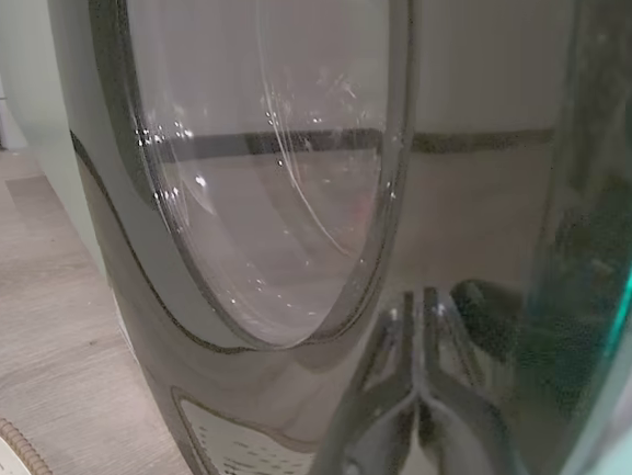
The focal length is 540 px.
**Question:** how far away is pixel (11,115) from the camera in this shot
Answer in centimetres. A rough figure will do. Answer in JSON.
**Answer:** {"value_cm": 114}

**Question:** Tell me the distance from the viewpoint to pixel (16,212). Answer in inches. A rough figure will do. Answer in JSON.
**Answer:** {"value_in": 39}

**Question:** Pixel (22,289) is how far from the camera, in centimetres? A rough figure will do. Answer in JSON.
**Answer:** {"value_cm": 85}

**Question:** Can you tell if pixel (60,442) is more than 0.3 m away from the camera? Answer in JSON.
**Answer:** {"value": true}

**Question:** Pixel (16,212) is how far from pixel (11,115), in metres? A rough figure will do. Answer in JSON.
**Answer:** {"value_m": 0.26}

